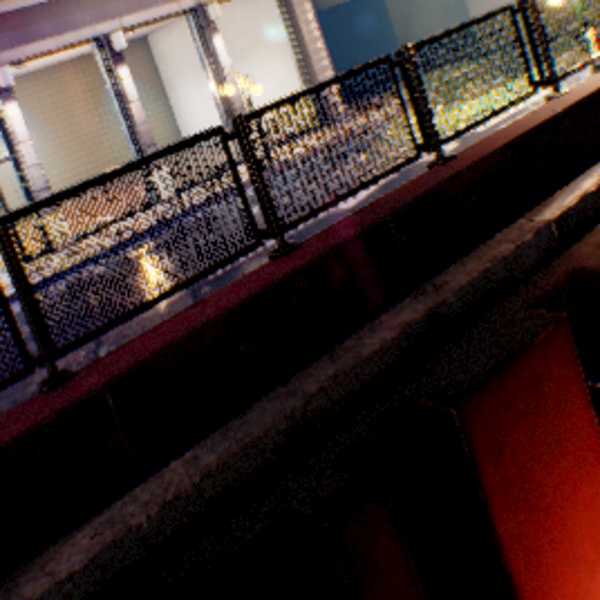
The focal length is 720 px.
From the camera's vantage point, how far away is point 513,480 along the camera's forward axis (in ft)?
20.3

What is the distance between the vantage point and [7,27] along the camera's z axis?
13935 mm

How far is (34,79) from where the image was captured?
70.8 ft

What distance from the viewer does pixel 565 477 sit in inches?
261

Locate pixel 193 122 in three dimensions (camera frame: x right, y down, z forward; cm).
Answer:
(-381, -639, 2469)

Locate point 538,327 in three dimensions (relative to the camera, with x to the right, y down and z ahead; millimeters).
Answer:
(1911, 156, 6417)

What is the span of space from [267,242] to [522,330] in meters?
5.78

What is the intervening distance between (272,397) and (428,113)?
3556mm

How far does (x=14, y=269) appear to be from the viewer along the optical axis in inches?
193

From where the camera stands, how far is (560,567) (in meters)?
6.64

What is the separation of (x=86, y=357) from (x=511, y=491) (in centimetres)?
536

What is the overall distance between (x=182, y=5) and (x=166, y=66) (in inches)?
313

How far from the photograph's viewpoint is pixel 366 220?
6.61m

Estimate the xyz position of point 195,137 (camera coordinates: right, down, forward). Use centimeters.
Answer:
(-90, -141, 599)

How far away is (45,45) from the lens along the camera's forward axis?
14509 mm

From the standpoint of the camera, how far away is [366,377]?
6.03 meters
